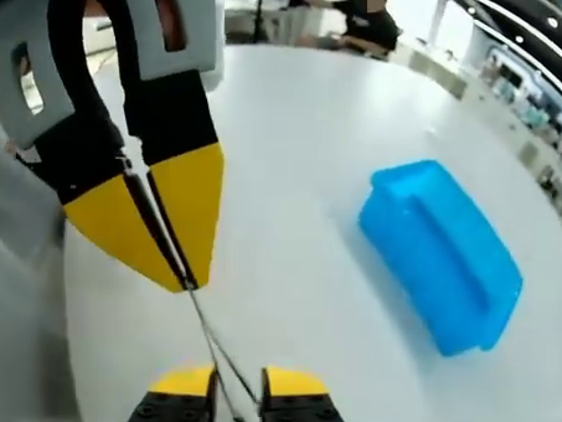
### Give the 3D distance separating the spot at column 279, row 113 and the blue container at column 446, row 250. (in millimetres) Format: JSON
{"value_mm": 275}

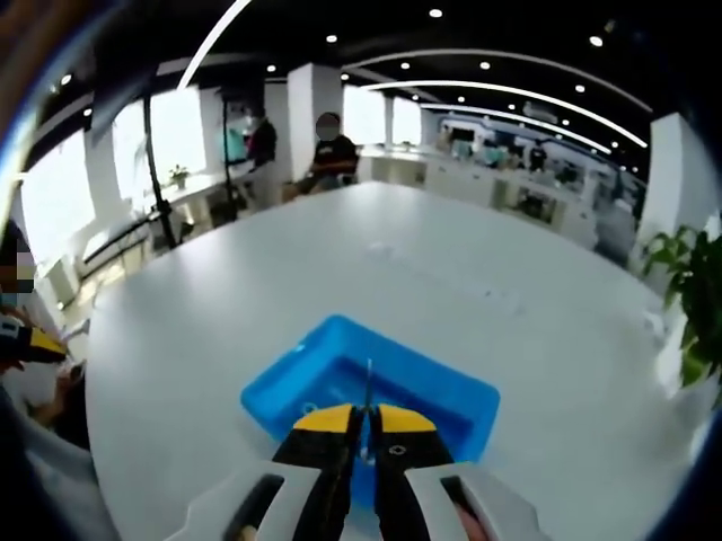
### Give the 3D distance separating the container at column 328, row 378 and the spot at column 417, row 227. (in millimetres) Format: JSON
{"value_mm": 453}

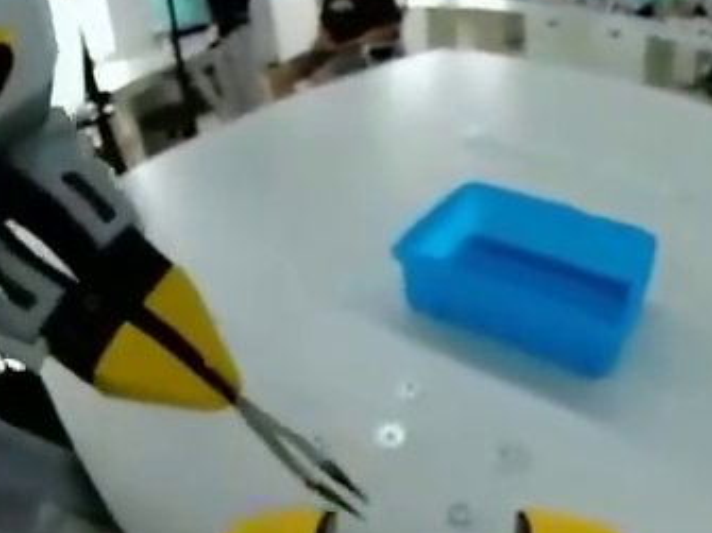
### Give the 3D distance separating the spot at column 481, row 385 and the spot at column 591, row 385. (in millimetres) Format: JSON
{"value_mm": 74}

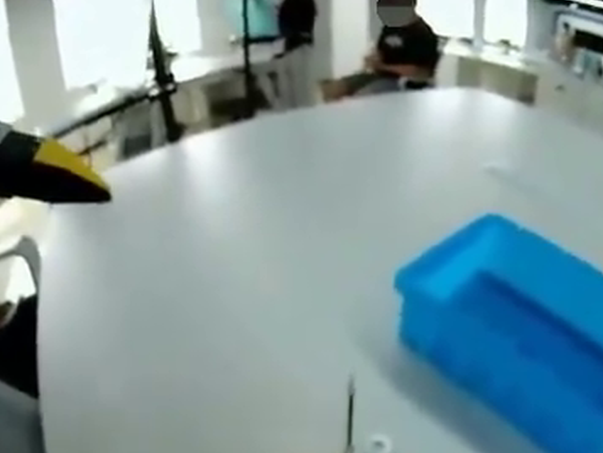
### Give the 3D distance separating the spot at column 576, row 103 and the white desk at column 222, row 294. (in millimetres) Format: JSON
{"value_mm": 2600}

